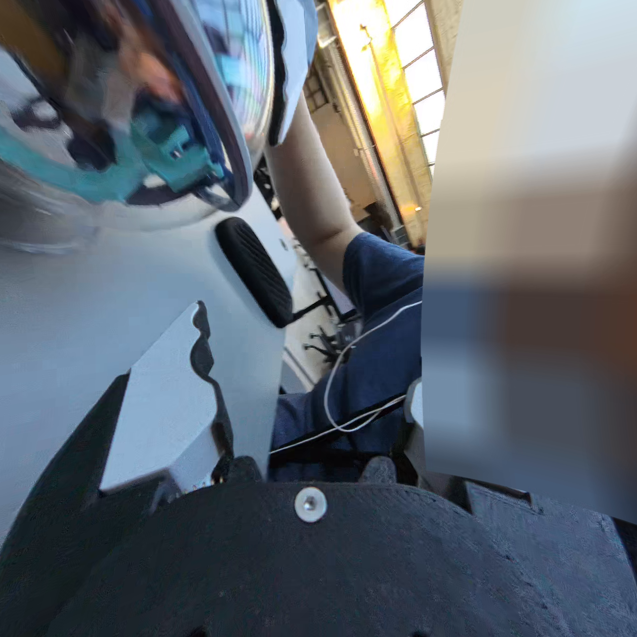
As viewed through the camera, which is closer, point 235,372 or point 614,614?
point 614,614

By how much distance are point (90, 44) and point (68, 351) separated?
0.14 meters

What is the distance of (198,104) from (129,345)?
15.0cm

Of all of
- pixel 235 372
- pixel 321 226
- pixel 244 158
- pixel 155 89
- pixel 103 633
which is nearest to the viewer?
pixel 103 633

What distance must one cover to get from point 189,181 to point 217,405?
0.11 metres

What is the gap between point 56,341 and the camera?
0.14 metres

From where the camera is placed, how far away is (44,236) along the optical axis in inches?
6.20

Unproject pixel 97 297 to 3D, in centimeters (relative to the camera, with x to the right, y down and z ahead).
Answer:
(-14.2, -1.4, 17.1)

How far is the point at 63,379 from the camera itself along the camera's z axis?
0.14 metres

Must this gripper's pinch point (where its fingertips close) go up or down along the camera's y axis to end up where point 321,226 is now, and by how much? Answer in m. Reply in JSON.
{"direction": "up", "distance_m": 0.123}

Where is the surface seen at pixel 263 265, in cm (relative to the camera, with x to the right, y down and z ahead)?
(-8.9, -8.5, 43.4)

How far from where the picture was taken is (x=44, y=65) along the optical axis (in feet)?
0.30

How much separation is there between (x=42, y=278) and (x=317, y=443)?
254 millimetres

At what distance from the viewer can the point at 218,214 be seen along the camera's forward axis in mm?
400

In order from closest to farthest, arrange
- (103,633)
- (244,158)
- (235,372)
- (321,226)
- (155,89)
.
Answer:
(103,633) → (155,89) → (244,158) → (235,372) → (321,226)

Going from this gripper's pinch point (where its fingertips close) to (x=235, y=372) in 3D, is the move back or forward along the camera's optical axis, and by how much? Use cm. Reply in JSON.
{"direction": "forward", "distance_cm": 12.0}

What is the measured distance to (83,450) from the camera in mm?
64

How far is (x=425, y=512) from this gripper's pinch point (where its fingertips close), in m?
0.12

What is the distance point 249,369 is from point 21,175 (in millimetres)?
225

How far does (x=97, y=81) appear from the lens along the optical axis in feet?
0.31

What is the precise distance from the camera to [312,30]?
182 mm

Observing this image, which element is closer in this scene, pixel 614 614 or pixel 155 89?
pixel 614 614

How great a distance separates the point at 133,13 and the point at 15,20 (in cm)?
3.8

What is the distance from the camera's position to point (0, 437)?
10.9cm

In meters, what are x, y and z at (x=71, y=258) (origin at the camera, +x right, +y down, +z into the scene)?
(-0.154, -0.038, 0.167)

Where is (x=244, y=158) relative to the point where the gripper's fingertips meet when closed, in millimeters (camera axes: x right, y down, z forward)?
(-33, -57, -33)

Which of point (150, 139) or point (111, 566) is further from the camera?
point (150, 139)
